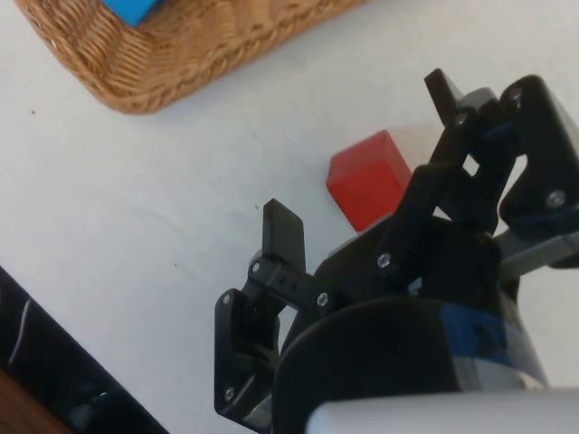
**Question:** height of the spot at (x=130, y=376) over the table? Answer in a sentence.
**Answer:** Its height is 0.0 inches.

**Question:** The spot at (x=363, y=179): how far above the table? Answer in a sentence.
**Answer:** It's 2.0 inches up.

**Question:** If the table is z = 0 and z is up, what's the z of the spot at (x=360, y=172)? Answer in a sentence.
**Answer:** Its height is 2.0 inches.

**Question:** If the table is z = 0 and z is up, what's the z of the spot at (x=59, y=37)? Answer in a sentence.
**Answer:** Its height is 2.4 inches.

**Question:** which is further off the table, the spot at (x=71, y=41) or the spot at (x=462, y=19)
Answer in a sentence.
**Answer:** The spot at (x=71, y=41) is higher.

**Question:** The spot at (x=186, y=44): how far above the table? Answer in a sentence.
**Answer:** It's 1.0 inches up.

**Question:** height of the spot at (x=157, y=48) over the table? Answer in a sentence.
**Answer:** Its height is 0.7 inches.

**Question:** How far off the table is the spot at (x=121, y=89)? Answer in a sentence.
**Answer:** Its height is 2.1 inches.

